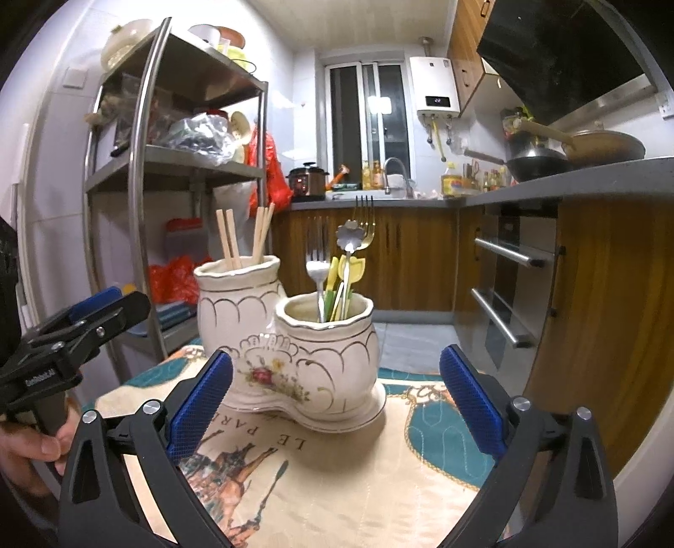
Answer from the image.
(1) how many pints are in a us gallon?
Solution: 8 pints
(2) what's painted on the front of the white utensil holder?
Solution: flowers with green leaves
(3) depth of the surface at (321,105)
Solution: 193 cm.
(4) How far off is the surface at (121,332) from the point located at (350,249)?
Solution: 20 cm.
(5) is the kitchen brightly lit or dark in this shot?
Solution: brightly lit
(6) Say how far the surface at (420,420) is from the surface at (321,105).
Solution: 241 cm.
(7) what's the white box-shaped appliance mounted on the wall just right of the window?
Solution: a water heater
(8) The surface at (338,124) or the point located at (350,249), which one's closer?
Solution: The point located at (350,249).
